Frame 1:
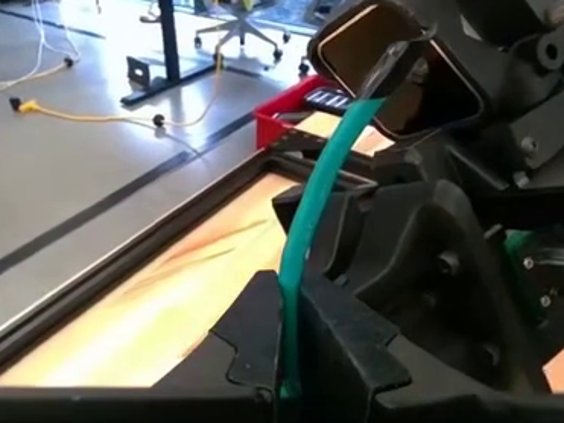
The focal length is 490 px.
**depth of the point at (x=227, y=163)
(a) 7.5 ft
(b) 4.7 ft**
(a) 7.5 ft

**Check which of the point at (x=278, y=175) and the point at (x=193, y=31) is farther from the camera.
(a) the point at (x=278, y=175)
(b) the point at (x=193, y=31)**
(b) the point at (x=193, y=31)

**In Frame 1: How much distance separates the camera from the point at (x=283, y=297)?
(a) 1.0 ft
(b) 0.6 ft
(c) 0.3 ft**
(c) 0.3 ft

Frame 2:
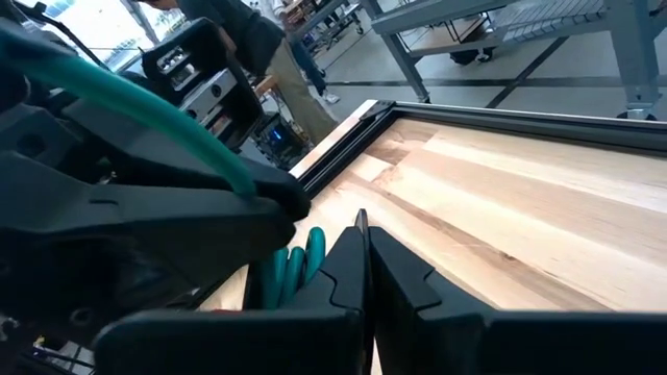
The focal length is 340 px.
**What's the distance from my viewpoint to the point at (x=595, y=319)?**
0.1 ft

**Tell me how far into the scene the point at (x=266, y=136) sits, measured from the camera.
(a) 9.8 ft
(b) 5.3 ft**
(a) 9.8 ft

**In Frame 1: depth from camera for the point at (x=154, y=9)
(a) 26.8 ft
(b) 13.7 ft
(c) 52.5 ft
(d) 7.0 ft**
(b) 13.7 ft

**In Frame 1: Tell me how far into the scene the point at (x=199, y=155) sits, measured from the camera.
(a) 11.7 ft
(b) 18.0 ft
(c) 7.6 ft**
(c) 7.6 ft

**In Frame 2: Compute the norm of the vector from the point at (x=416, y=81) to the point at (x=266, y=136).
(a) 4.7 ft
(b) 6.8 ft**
(a) 4.7 ft

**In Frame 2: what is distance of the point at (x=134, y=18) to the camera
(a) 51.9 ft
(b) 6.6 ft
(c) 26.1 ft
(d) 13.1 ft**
(d) 13.1 ft

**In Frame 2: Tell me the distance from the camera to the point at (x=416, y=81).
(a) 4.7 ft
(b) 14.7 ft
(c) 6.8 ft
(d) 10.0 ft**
(c) 6.8 ft

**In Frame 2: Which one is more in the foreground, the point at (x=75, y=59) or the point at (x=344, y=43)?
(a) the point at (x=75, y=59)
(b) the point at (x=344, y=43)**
(a) the point at (x=75, y=59)

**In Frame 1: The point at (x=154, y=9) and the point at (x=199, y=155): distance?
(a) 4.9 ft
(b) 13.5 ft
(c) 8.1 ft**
(c) 8.1 ft

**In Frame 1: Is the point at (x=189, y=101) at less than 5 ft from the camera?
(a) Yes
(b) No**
(b) No

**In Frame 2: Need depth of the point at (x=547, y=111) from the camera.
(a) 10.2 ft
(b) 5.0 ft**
(b) 5.0 ft

